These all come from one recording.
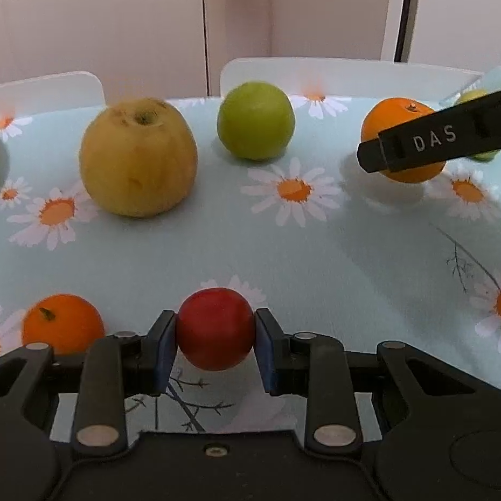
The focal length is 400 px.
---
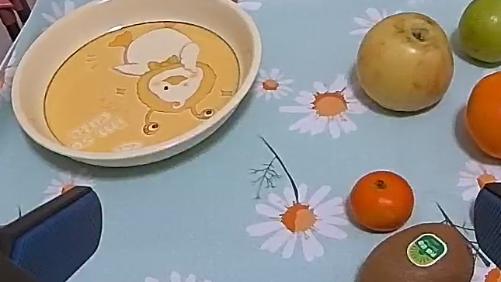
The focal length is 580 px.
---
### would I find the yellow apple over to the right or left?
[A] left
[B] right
[B]

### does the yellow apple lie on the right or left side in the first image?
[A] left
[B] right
[A]

